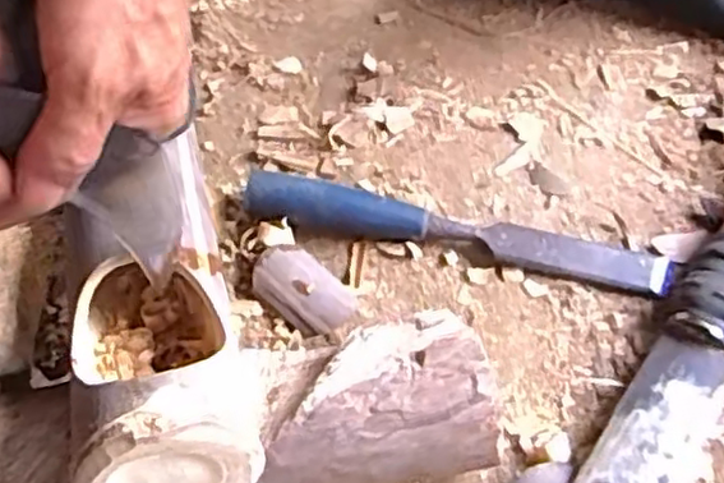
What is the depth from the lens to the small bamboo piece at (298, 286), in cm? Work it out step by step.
Opposite edges: (256, 258), (352, 324)
Physical span parallel to the image plane ≈ 6.2 cm
Span in pixels = √((352 - 256)² + (324 - 258)²) = 116 px
Focal length ≈ 830 px
Distance from the camera = focal length × physical span / span in pixels = 830 × 6.2 / 116 = 44.4 cm
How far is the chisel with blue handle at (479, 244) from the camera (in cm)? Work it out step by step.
Opposite edges: (243, 191), (668, 286)
Physical span parallel to the image plane ≈ 23.5 cm
Span in pixels = √((668 - 243)² + (286 - 191)²) = 435 px
Distance from the camera = focal length × physical span / span in pixels = 830 × 23.5 / 435 = 44.8 cm
